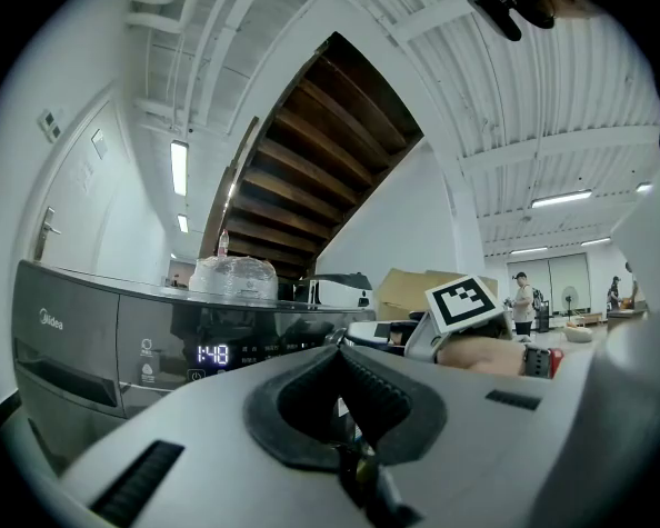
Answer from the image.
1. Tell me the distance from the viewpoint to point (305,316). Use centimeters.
~21.0 centimeters.
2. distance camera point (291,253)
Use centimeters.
~220.6 centimeters.
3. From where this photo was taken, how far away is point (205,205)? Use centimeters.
~281.4 centimeters.
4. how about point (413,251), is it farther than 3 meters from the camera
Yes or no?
No.
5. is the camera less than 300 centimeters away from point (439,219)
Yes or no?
Yes.
